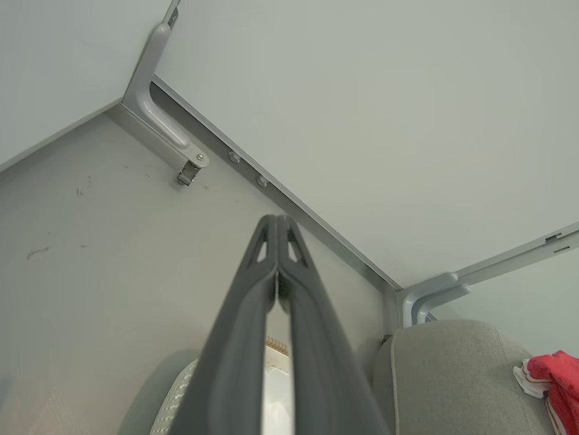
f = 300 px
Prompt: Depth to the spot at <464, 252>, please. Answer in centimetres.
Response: I'd say 76.7 centimetres.

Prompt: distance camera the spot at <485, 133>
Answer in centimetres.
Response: Around 56.8 centimetres.

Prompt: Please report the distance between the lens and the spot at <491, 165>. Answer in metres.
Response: 0.607 metres from the camera.

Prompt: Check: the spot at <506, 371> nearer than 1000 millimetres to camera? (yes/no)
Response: Yes

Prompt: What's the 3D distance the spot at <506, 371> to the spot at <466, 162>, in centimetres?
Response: About 38.4 centimetres apart.

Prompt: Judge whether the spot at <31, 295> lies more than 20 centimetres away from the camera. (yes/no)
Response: Yes

